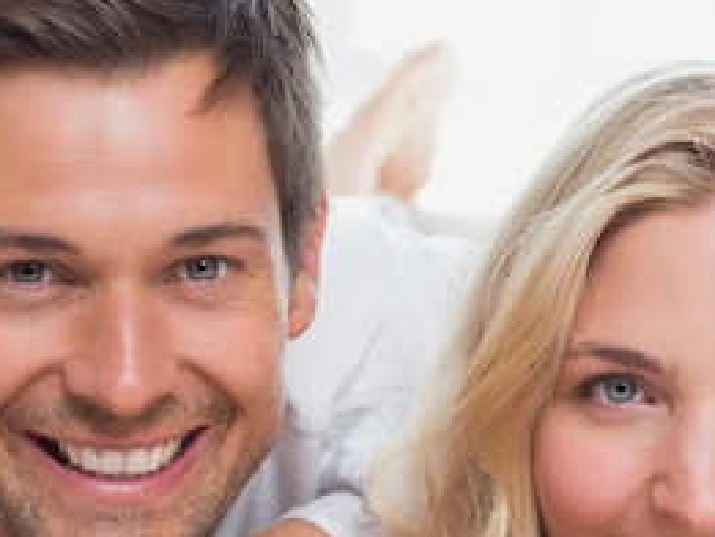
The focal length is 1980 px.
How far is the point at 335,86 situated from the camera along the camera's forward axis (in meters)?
4.77

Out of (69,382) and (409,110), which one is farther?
(409,110)

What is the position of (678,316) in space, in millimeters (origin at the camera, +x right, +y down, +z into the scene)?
(233, 35, 1434)

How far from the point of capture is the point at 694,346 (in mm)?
1418

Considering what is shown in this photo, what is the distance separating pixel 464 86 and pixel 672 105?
3.21 meters

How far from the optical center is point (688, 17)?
4735mm

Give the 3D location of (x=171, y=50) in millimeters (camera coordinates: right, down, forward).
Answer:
(-149, -174, 1590)

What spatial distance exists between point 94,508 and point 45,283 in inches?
7.5

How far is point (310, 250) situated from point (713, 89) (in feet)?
1.33

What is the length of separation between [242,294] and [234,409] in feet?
0.33

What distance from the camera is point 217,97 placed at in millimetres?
1605

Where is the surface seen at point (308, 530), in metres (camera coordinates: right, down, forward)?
(-0.04, 0.22, 1.70)

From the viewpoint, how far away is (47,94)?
1.56 m

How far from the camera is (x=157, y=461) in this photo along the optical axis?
5.42 ft

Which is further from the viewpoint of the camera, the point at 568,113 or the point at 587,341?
the point at 568,113

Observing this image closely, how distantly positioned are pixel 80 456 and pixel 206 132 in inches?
11.3

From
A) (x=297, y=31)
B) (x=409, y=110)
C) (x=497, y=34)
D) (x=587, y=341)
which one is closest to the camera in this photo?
(x=587, y=341)

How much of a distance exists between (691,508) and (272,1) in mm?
610

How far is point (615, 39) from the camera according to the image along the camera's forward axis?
15.6 feet

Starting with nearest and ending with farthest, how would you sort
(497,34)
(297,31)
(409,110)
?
1. (297,31)
2. (409,110)
3. (497,34)

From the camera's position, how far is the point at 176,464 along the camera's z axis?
1.66 meters

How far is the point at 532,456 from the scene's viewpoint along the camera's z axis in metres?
1.57
